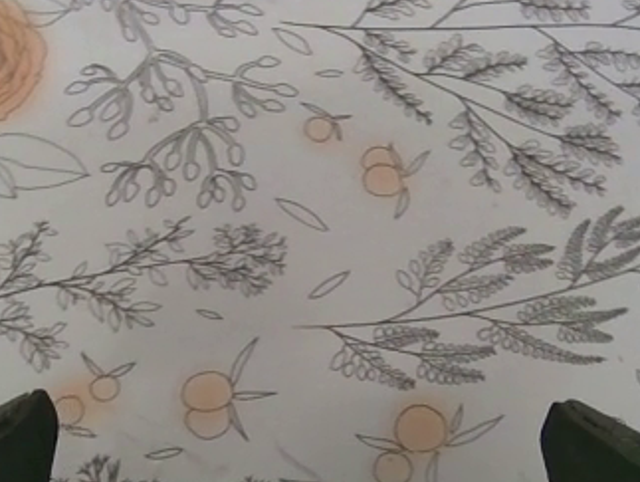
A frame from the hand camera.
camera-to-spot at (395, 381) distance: 7 inches
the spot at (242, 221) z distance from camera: 7 inches
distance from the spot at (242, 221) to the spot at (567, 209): 3 inches
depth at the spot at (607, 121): 8 inches
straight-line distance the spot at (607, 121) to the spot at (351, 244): 3 inches
